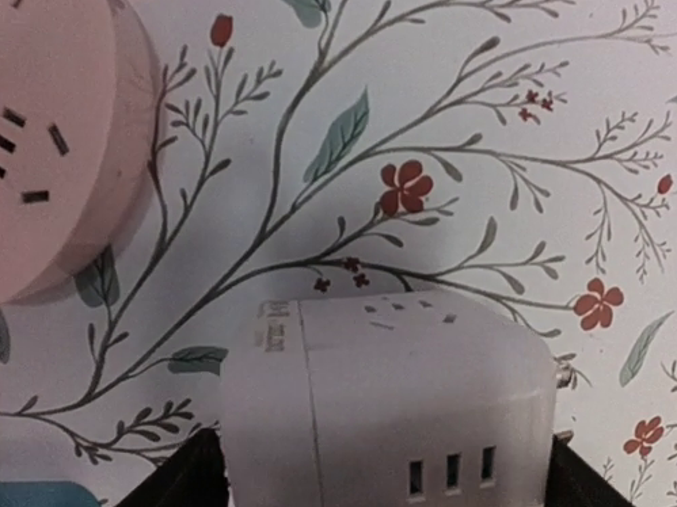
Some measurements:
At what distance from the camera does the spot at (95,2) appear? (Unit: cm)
8.4
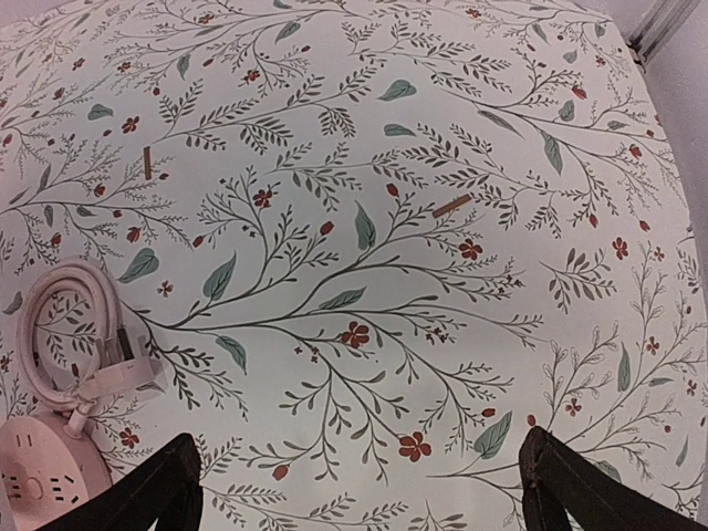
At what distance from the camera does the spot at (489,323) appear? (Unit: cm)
22.2
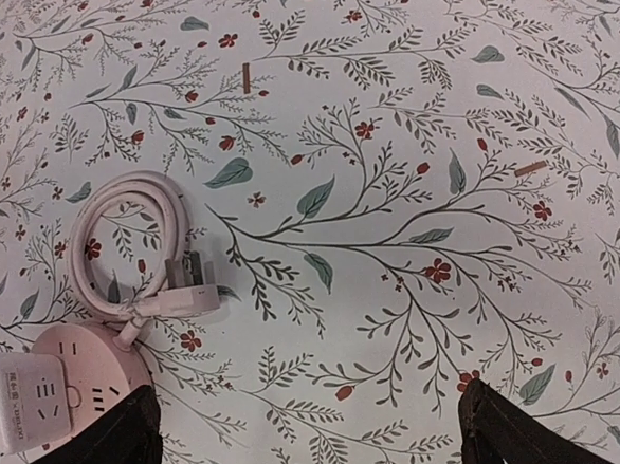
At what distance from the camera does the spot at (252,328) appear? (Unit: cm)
21.6
